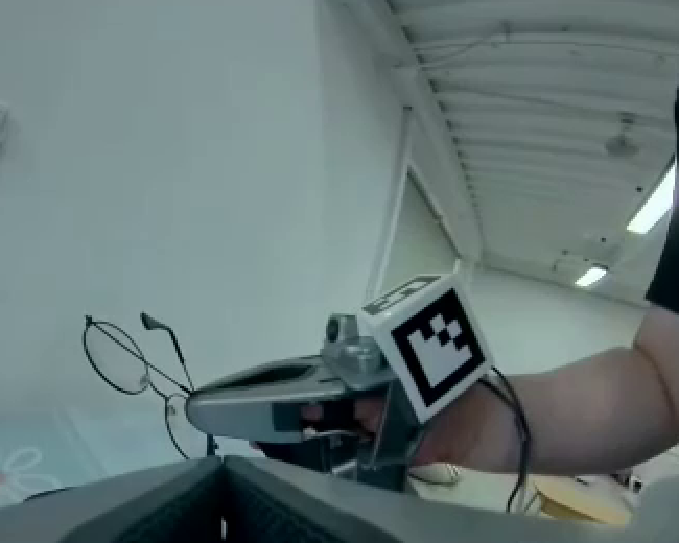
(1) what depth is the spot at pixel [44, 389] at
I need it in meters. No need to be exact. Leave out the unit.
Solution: 0.49
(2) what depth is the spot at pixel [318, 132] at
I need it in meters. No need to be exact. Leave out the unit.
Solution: 1.28
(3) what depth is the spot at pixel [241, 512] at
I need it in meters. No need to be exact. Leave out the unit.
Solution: 0.08
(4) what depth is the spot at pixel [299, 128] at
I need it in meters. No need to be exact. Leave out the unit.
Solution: 1.18
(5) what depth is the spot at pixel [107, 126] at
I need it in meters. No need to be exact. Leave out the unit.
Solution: 0.57
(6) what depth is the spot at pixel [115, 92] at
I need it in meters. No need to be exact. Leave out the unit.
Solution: 0.57
